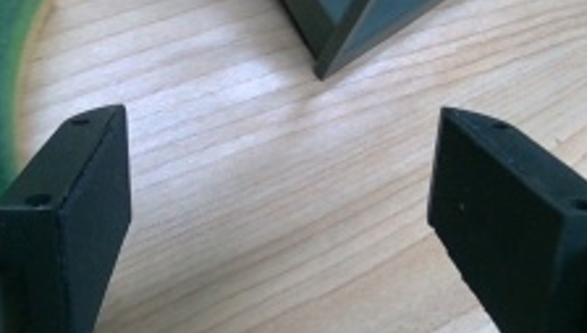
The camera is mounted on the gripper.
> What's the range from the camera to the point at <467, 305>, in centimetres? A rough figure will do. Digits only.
16
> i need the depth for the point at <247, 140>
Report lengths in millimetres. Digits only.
153
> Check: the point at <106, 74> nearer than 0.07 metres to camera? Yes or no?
no
